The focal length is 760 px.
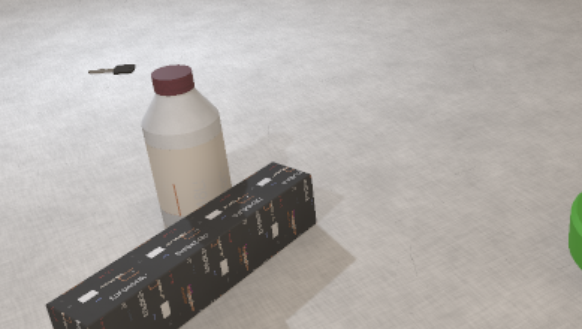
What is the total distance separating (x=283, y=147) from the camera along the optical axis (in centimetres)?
74.6

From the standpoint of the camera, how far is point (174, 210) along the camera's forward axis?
63.0cm

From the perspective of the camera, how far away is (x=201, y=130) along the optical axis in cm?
59.9

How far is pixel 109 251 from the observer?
0.625 m

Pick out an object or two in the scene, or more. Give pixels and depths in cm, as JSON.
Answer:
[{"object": "bottle", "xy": [183, 144], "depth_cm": 59.8}, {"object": "box", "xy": [180, 271], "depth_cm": 52.0}]

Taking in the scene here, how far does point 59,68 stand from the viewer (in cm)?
98.8

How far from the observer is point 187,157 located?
0.604 metres

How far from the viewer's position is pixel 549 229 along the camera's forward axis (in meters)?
0.577
